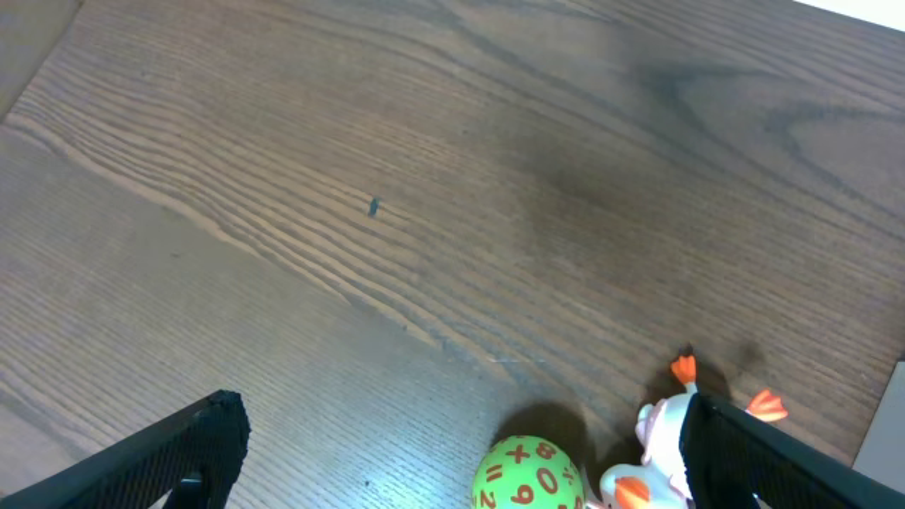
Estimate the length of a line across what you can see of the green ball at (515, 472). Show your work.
Real size ≈ 5.9 cm
Edges: (477, 472), (579, 472)
Size in pixels = 579 - 477 = 102 px
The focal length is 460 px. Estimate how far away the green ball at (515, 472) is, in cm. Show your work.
Distance = focal length * real size / size in pixels = 460 * 5.9 / 102 = 26.6 cm
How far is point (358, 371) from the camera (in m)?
0.332
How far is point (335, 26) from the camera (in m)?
0.396
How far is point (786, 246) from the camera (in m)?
0.312
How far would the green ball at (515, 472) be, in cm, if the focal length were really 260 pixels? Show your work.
Distance = focal length * real size / size in pixels = 260 * 5.9 / 102 = 15.0 cm
